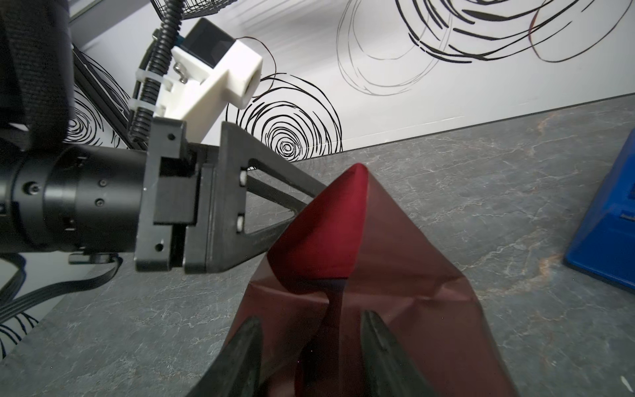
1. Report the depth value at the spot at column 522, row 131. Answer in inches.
14.8 inches.
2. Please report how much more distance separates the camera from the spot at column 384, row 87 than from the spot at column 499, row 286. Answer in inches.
9.7 inches.
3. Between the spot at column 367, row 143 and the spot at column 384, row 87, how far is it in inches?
4.7 inches.
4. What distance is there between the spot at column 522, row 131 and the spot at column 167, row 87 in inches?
20.1 inches.
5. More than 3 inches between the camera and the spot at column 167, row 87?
Yes.
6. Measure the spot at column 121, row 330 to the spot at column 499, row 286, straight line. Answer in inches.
19.4 inches.
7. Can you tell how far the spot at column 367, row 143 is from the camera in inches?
21.2 inches.
